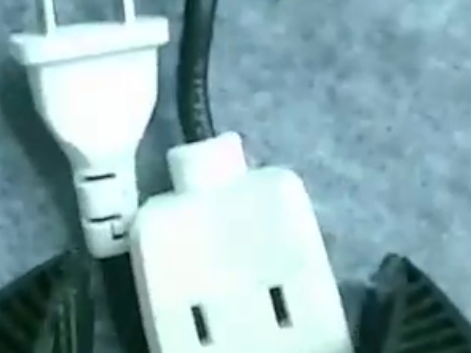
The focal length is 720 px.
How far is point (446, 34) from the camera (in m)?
0.113
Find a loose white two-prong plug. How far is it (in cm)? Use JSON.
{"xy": [90, 72], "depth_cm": 11.3}
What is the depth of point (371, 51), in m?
0.115
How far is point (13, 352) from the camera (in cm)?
10.0
